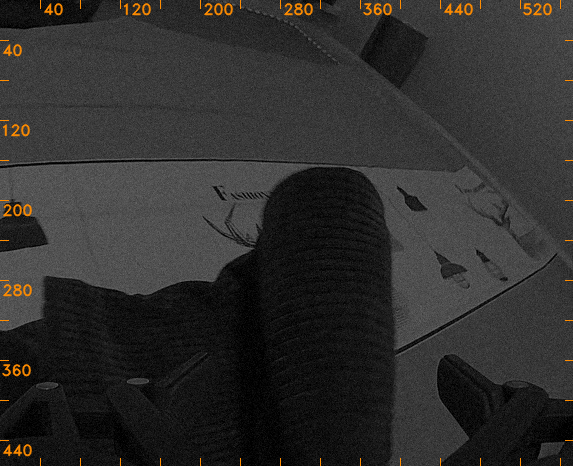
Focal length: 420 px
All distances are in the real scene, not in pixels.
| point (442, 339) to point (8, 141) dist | 0.552 metres. |
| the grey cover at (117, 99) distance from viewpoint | 0.541 metres. |
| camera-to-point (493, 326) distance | 0.538 metres. |
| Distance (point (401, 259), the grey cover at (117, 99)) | 0.460 metres. |
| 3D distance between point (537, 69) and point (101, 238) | 1.417 metres. |
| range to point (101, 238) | 0.357 metres. |
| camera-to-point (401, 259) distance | 0.557 metres. |
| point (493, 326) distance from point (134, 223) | 0.491 metres. |
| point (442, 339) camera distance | 0.459 metres. |
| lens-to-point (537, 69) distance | 1.164 metres. |
